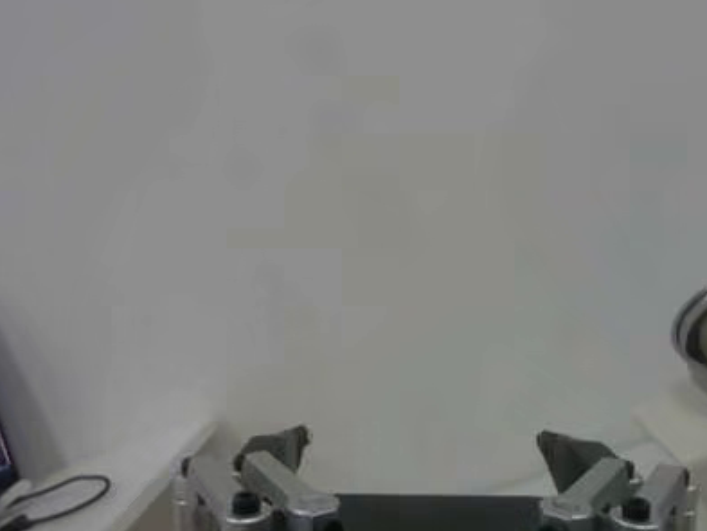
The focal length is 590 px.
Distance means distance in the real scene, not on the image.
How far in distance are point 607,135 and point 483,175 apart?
5.47 inches

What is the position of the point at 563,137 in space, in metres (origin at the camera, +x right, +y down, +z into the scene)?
(0.229, -0.138, 0.632)

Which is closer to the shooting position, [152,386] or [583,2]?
[583,2]

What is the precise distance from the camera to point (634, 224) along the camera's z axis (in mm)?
631

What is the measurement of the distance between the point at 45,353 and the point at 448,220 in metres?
0.521

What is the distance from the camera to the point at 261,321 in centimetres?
71.0

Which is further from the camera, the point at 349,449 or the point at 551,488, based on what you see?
the point at 349,449

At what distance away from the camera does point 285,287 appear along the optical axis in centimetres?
70.1

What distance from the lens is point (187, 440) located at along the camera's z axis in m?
0.675

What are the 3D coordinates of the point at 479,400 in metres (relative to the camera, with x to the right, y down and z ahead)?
(0.149, 0.158, 0.680)

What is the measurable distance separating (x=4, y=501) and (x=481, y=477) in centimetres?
52.5

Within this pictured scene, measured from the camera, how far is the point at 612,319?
64.7 cm

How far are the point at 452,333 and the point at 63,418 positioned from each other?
49.9 cm

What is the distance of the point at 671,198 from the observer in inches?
24.40

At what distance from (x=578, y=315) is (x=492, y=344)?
103 millimetres

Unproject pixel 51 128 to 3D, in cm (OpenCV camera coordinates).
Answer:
(-34.8, -15.7, 72.1)

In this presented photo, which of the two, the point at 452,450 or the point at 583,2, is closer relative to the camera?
the point at 583,2

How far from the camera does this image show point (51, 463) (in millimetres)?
771

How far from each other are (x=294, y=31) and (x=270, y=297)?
0.975ft

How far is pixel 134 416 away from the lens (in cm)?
75.0

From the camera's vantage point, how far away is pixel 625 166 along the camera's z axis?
0.624 m
